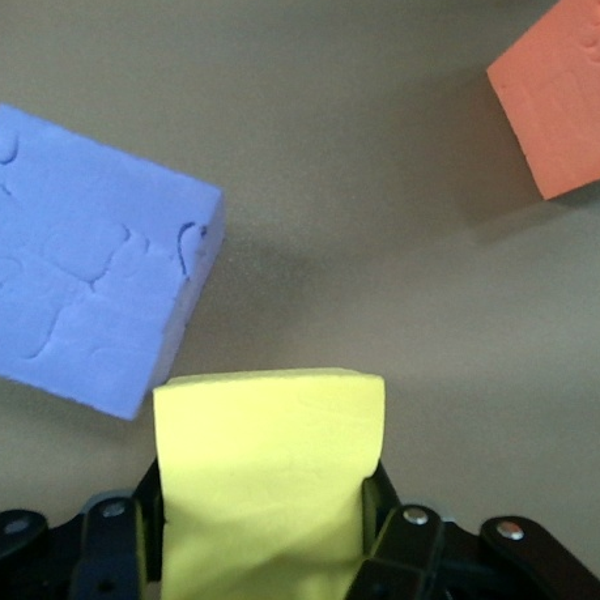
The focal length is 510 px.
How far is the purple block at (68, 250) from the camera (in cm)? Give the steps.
True size ~ 6.0 cm
Edge pixels: (18, 381), (109, 148)
Size in the image = sqrt((109 - 18)**2 + (381 - 148)**2) = 250 px
Depth = focal length * true size / size in the image = 510 * 6.0 / 250 = 12.2 cm
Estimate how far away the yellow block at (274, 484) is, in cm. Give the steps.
True size ~ 4.8 cm
Edge pixels: (162, 484), (360, 484)
Size in the image = 360 - 162 = 198 px
Depth = focal length * true size / size in the image = 510 * 4.8 / 198 = 12.4 cm
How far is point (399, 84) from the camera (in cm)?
20.8
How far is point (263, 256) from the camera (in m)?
0.191
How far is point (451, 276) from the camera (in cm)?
20.3
